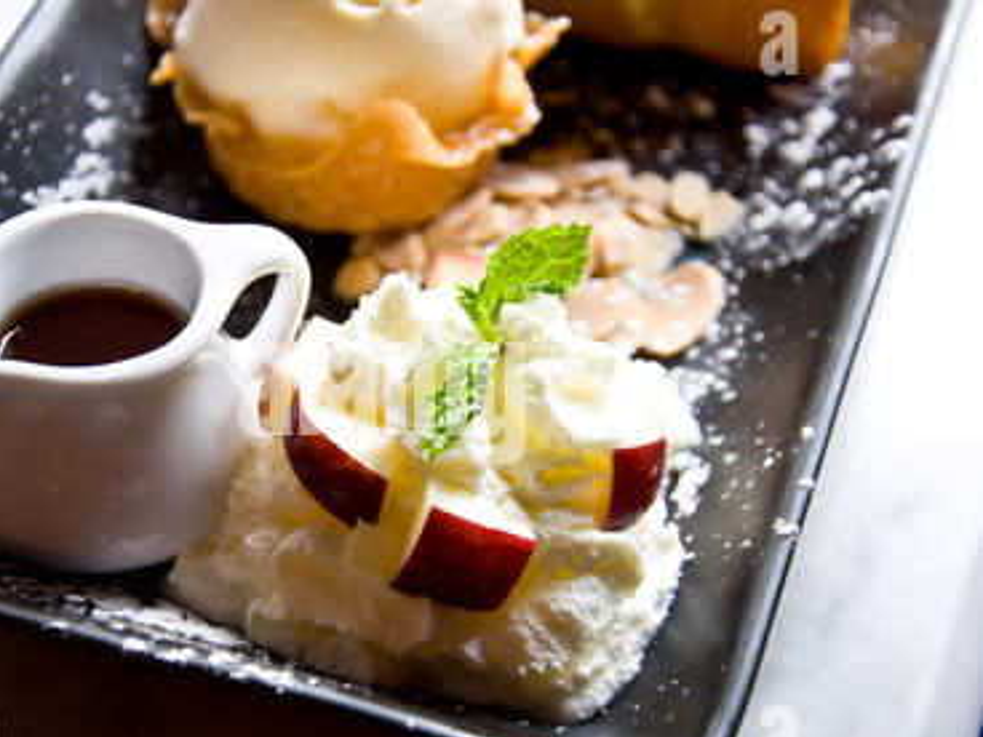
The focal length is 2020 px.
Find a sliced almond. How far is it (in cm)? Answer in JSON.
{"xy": [682, 308], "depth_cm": 39.1}
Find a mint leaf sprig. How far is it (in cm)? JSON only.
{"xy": [484, 311], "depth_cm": 32.9}
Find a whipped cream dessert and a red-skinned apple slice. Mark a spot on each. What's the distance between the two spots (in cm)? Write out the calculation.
Whipped cream dessert: pixel (476, 487), depth ≈ 31.8 cm
Red-skinned apple slice: pixel (463, 548), depth ≈ 31.2 cm
Offset in the image plane ≈ 1.0 cm
Depth offset = 31.8 − 31.2 = 0.6 cm
Distance = √(offset in the image plane² + depth offset²) = √(1.0² + 0.6²) = 1.2 cm
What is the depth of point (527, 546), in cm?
31.5
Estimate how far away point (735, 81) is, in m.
0.429
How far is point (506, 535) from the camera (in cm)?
31.4
